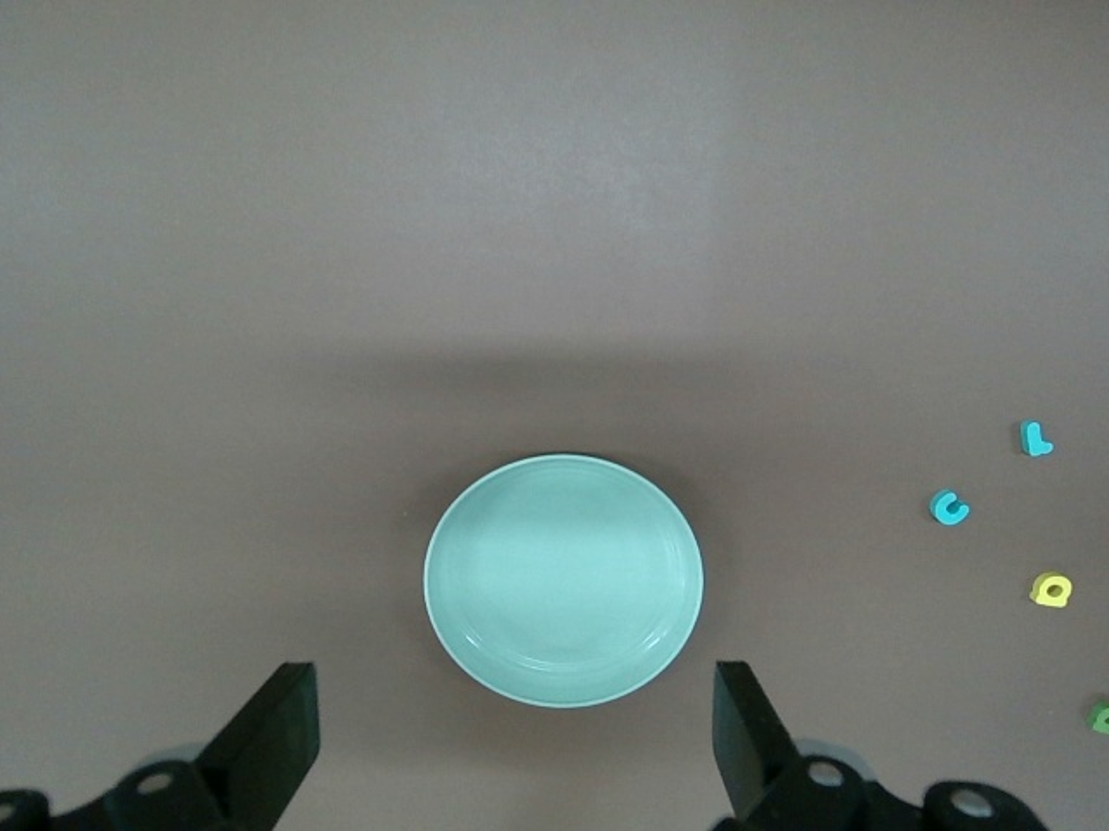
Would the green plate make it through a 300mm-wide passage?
Yes.
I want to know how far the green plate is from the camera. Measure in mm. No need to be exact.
That's 500mm.
